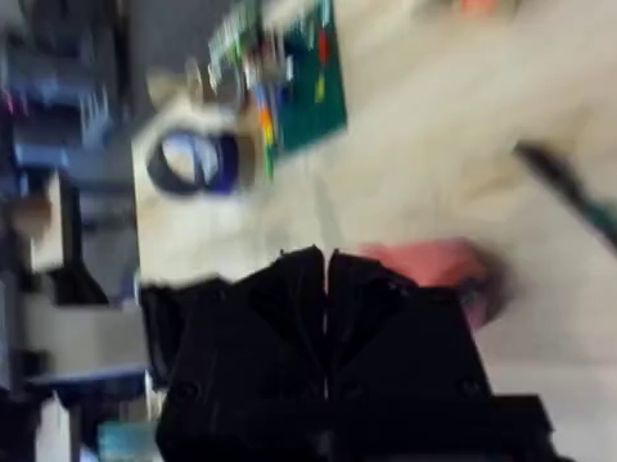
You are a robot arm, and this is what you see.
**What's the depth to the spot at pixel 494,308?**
38.7 cm.

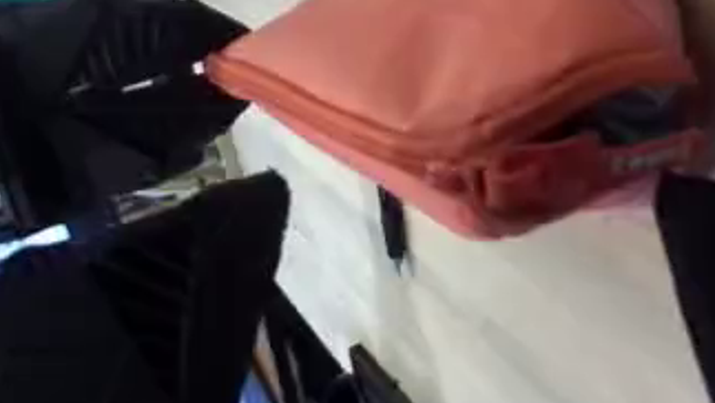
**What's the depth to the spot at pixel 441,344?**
51.1 cm.

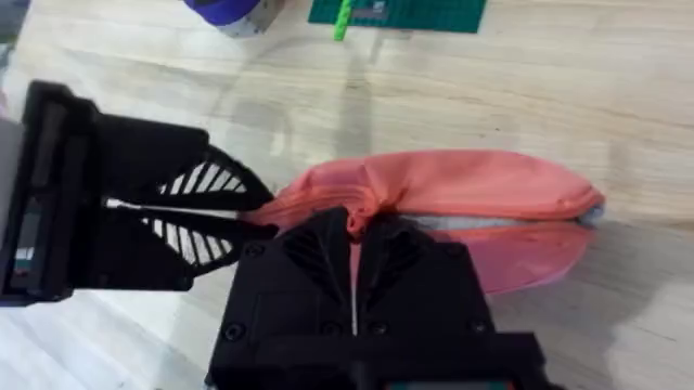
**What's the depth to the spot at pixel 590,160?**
25.5 cm.

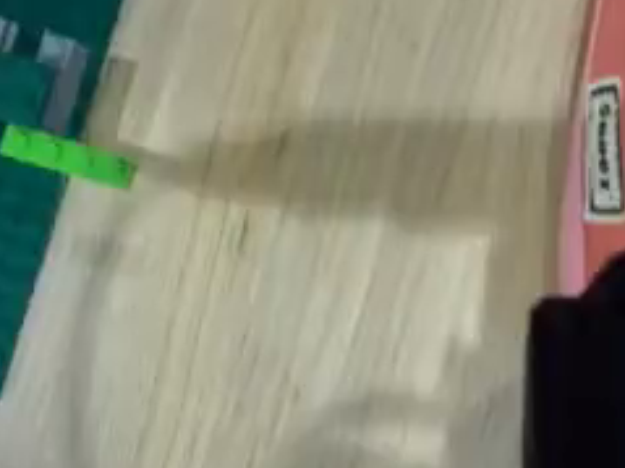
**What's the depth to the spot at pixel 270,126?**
29.5 cm.

